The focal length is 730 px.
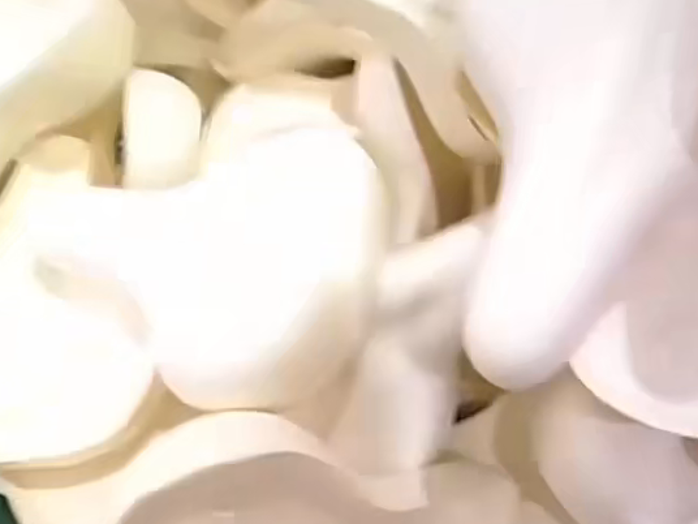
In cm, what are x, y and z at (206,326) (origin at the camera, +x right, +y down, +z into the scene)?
(-8.8, 4.0, 47.6)

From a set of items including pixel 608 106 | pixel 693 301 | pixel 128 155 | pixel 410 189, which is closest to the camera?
pixel 608 106

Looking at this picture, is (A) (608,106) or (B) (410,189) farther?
(B) (410,189)

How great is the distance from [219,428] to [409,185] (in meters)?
0.195

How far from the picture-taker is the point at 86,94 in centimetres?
60.5

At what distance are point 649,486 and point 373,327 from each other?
0.633ft

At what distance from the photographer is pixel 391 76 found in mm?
469

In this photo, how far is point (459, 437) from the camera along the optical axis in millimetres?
568

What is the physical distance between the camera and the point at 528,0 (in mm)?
347

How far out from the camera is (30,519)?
0.474 metres

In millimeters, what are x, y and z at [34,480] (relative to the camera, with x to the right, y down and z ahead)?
(-201, 141, 506)

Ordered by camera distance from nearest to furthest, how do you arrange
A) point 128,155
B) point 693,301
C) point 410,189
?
1. point 693,301
2. point 410,189
3. point 128,155

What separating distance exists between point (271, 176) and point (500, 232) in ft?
0.708

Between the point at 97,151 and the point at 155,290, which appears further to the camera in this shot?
the point at 97,151

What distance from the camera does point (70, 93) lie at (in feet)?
1.971

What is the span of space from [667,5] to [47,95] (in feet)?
1.536

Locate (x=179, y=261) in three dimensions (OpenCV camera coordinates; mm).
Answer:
(-112, -1, 509)

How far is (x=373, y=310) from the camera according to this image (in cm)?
44.5

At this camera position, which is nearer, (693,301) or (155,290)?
(693,301)

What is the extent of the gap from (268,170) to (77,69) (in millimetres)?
192

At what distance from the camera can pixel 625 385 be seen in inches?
14.53

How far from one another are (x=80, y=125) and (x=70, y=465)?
0.268 m

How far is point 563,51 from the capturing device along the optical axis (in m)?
0.341
